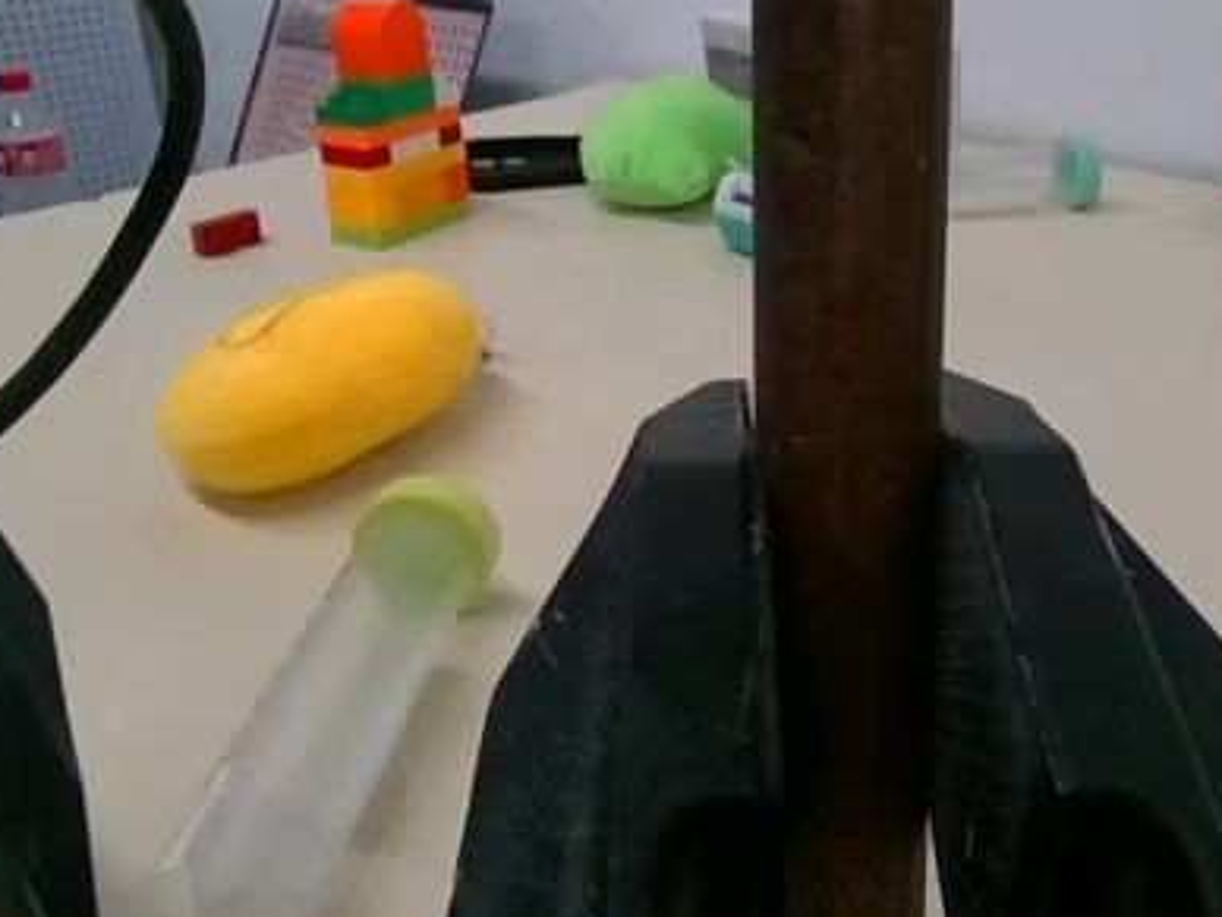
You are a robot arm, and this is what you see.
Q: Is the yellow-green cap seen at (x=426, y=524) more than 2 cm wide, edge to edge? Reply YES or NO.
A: YES
